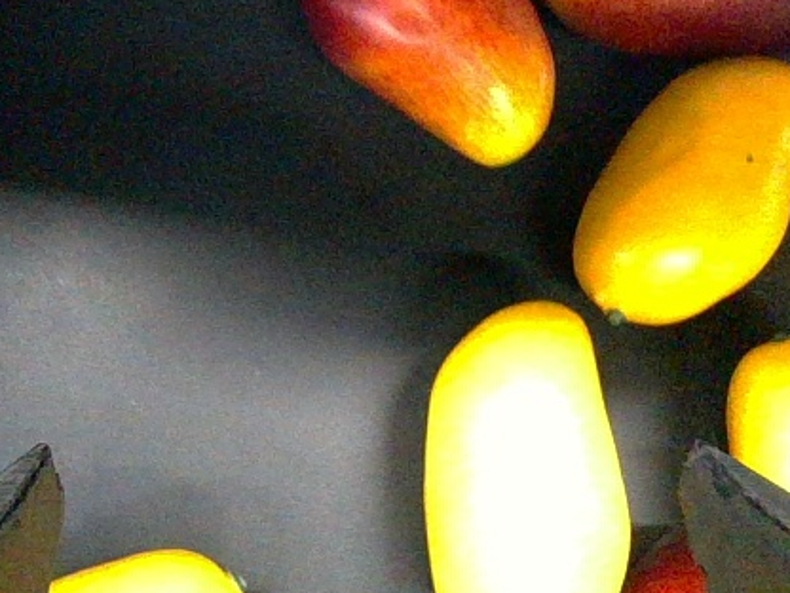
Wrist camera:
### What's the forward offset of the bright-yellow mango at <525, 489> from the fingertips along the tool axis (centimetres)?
The bright-yellow mango at <525, 489> is 9.0 cm ahead.

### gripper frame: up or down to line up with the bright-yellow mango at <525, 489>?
The gripper should go down.

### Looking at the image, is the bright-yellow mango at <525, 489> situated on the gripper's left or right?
Easy: right.

